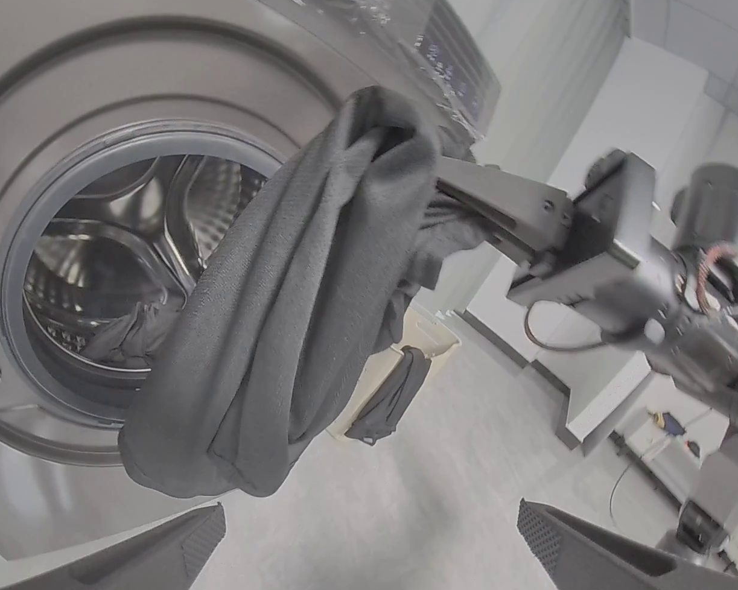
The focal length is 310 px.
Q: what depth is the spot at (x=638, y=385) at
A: Around 1.345 m.
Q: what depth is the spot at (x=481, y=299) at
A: Around 2.497 m.
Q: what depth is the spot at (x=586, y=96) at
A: Around 1.813 m.
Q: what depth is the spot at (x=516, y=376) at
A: Around 2.119 m.
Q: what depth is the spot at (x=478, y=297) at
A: Around 2.514 m.
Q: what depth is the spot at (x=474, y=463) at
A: Around 1.011 m.
